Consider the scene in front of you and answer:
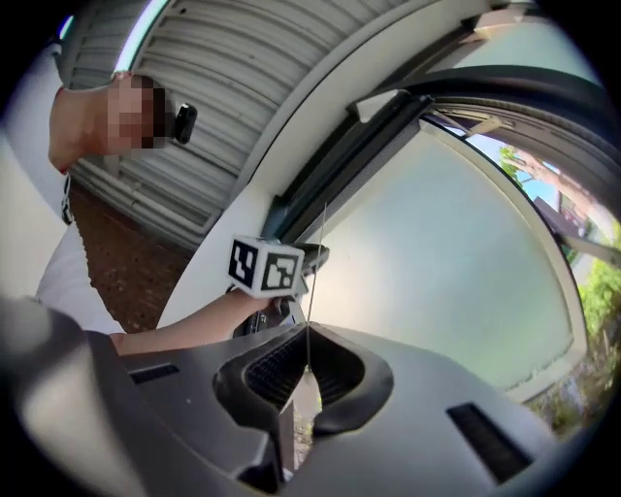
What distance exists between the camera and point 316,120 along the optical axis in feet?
2.756

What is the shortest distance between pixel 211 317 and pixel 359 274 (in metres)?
0.395

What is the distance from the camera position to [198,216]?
1571 millimetres

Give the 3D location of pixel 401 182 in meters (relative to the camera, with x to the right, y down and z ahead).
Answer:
(0.272, -0.202, 0.373)

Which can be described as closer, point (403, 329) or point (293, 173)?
point (403, 329)

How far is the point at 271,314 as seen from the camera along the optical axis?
0.855 feet

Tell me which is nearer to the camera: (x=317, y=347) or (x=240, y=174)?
(x=317, y=347)

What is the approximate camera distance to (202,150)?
3.498 ft

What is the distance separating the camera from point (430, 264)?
0.305m

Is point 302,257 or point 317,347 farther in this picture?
point 302,257

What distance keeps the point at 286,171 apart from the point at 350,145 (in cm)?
83.1

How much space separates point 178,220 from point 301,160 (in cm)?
133.0

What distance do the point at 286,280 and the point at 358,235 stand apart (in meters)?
0.336

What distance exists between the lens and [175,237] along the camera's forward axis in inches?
52.14

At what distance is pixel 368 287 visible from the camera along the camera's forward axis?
413 millimetres

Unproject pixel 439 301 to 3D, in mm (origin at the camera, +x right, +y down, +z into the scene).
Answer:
(311, 122, 276)

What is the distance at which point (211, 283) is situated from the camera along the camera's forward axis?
1.586ft

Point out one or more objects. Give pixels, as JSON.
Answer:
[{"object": "thin pull cord", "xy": [311, 282]}]
